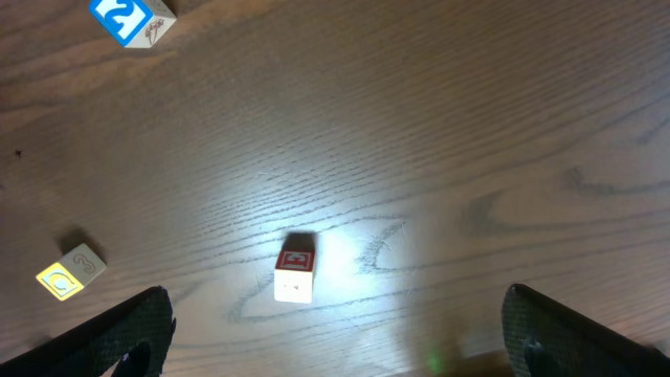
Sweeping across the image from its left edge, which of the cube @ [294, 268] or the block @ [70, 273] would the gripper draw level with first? the block
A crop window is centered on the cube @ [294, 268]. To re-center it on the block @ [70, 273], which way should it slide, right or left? left
